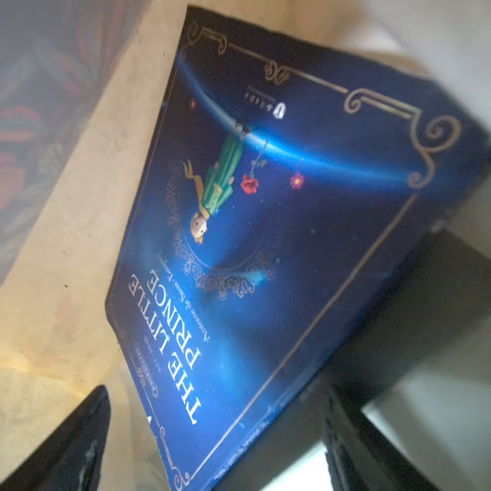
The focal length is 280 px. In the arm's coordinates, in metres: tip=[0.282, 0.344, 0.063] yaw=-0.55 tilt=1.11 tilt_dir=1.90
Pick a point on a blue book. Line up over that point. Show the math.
Blue book: at (315, 156)
Spot straight below the gripper: (246, 392)
Error right in the picture ≈ 0.034 m
Error up in the picture ≈ 0.073 m
Picture right, in the arm's axes = (cos(yaw), sin(yaw)) = (cos(-0.55), sin(-0.55)) = (0.853, -0.523)
Picture up, in the arm's axes = (-sin(yaw), cos(yaw)) = (0.523, 0.853)
Move = error right * picture right + error up * picture up = 0.034 * (0.853, -0.523) + 0.073 * (0.523, 0.853) = (0.067, 0.044) m
Target = tip + move = (0.282, 0.344) + (0.067, 0.044) = (0.349, 0.388) m
Length of the move = sqrt(0.067^2 + 0.044^2) = 0.080 m
Lined up to begin with (within 0.02 m)? 0.080 >= 0.02, so no
